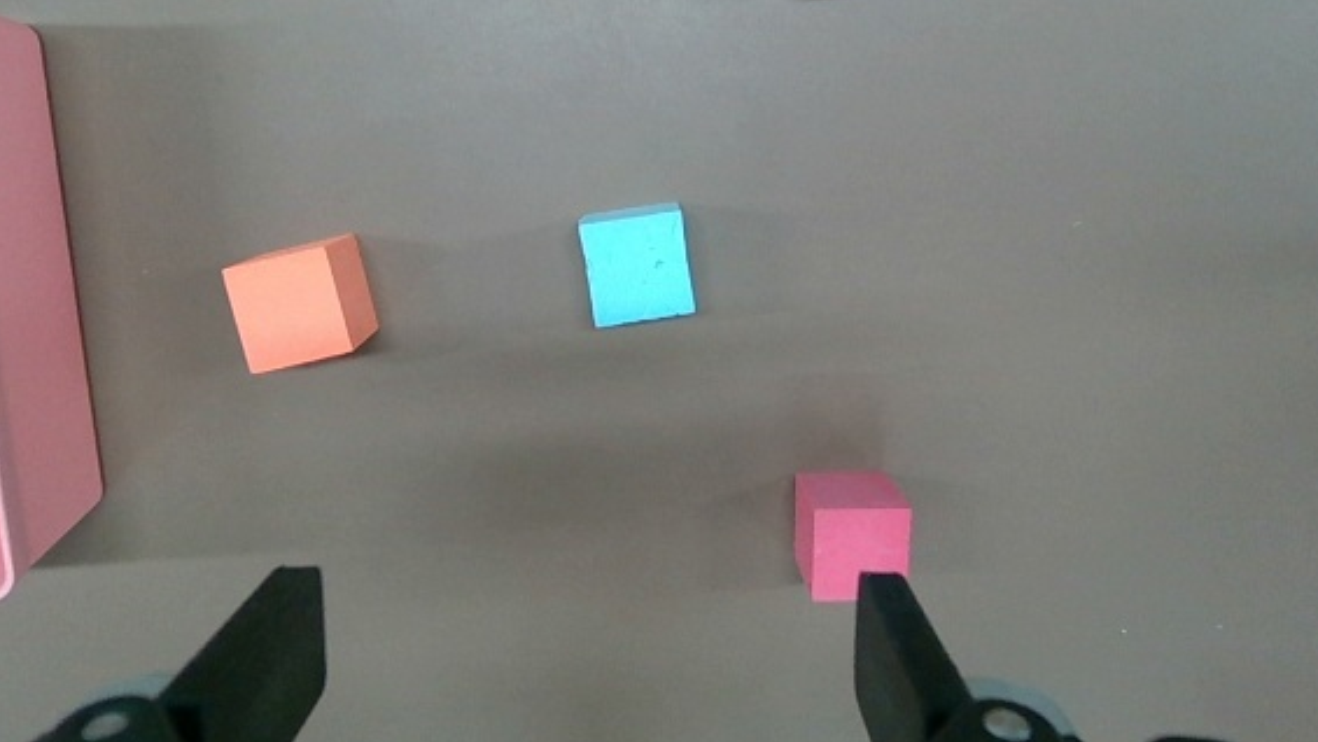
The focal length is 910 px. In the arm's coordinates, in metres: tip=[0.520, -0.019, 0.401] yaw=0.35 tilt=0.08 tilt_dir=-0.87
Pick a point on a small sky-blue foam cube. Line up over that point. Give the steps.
Small sky-blue foam cube: at (635, 257)
Going straight down, the gripper lands at: (617, 265)
Error right in the image ≈ 0.010 m
Error up in the image ≈ 0.004 m
Image right, in the arm's axes = (cos(yaw), sin(yaw)) = (cos(0.35), sin(0.35)) = (0.939, 0.343)
Image up, in the arm's axes = (-sin(yaw), cos(yaw)) = (-0.343, 0.939)
Move = error right × image right + error up × image up = 0.010 × (0.939, 0.343) + 0.004 × (-0.343, 0.939) = (0.008, 0.007) m
New position = tip + move = (0.520, -0.019) + (0.008, 0.007) = (0.528, -0.012) m
Distance to move = √(0.008² + 0.007²) = 0.011 m
Lined up to begin with (within 0.02 m)? 0.011 < 0.02, so yes
